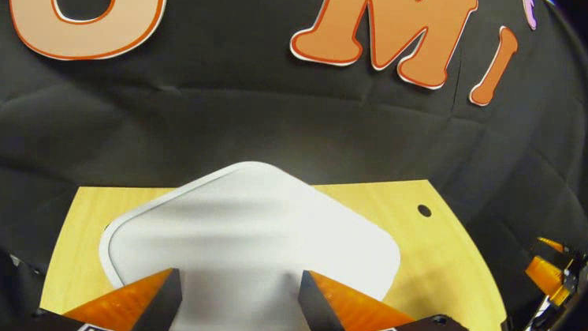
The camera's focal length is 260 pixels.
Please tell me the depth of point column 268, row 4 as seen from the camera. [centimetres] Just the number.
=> 27.9
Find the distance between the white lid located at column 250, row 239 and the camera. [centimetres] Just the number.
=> 21.6
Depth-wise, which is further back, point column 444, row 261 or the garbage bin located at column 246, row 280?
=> point column 444, row 261
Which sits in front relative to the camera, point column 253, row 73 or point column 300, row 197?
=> point column 300, row 197
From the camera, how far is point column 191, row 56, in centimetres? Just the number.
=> 31.5
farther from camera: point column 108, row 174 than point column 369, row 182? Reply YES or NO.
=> NO
